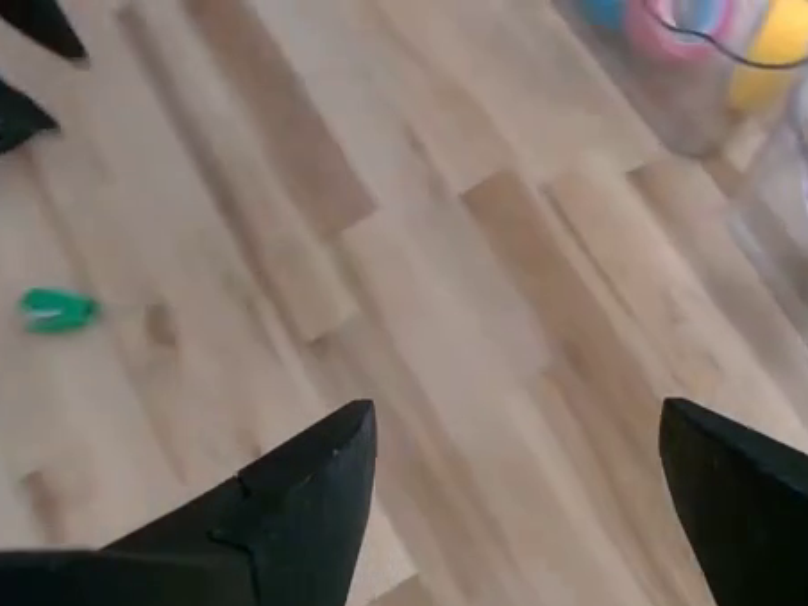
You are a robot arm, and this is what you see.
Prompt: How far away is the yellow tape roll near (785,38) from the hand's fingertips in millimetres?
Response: ~293 millimeters

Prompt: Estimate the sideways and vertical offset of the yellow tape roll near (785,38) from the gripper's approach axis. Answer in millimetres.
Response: 152 millimeters to the right; 88 millimeters up

